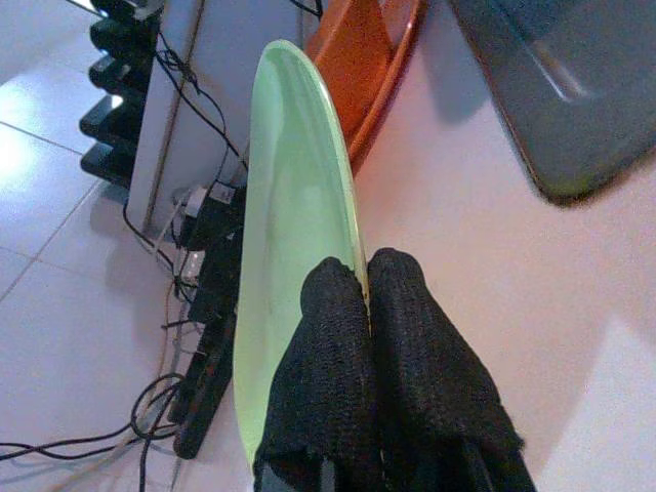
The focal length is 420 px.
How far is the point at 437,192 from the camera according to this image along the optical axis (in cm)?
19.0

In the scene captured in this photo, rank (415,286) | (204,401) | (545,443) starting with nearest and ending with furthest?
(415,286) < (545,443) < (204,401)

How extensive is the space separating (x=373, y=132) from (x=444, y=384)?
0.276 m

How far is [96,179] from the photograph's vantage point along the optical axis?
836mm

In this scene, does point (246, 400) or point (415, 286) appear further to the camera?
point (246, 400)

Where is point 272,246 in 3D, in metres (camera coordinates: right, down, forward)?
(-0.030, -0.002, 0.228)

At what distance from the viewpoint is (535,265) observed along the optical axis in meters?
0.123

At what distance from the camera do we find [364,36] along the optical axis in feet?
0.987

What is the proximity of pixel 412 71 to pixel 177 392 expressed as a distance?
1.521 ft

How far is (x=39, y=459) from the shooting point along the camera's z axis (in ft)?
1.772

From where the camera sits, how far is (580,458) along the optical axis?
95mm

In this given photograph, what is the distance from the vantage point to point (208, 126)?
0.618m

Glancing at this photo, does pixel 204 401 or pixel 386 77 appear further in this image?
pixel 204 401

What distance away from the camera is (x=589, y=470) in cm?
9.3

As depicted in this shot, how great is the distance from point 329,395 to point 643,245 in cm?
8.6

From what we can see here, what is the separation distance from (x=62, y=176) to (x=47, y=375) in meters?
0.406

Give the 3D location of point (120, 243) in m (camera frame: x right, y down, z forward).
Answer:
(-0.386, -0.012, 0.771)

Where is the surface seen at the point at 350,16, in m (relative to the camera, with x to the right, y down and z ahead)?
(0.016, -0.160, 0.281)

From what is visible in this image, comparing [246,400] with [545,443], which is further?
[246,400]

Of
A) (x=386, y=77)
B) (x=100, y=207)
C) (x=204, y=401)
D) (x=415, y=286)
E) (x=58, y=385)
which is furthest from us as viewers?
(x=100, y=207)

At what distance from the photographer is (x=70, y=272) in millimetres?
709

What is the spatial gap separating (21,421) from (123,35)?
0.549 meters

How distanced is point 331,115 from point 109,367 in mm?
663
